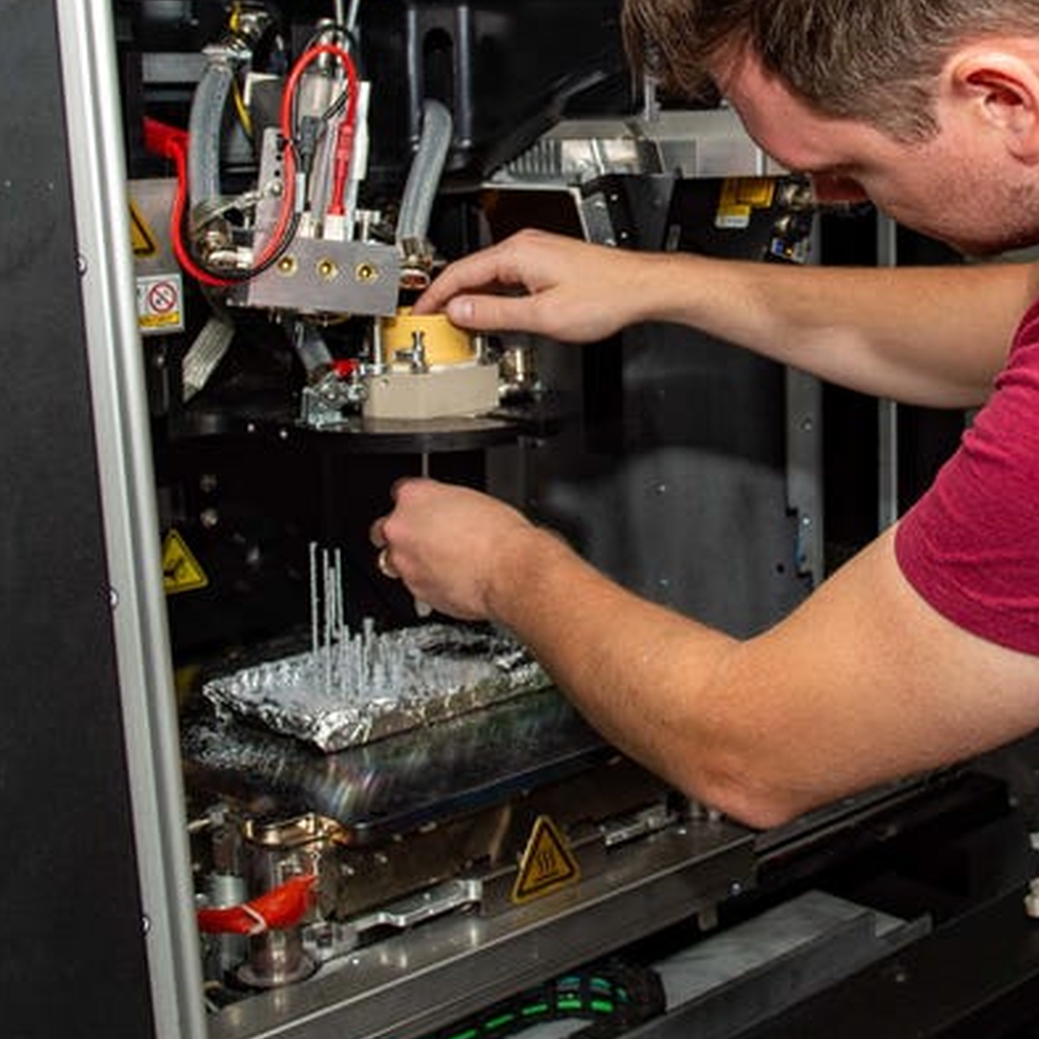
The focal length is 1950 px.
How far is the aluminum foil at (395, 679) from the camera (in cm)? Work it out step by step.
Opposite edges: (222, 718), (504, 635)
True size ≈ 27.0 cm
Apparent size = √((504 − 222)² + (718 − 635)²) = 294 px
Distance from the camera = focal length × true size ÷ apparent size = 1950 × 27.0 ÷ 294 = 179.1 cm
